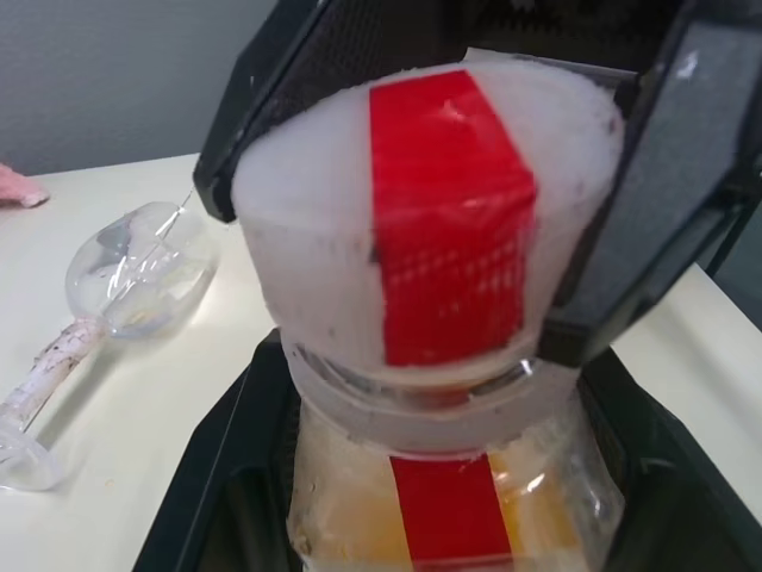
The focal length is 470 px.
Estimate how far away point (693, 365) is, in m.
0.223
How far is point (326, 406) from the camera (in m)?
0.062
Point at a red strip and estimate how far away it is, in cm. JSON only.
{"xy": [448, 497], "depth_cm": 6.0}
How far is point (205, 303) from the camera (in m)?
0.315
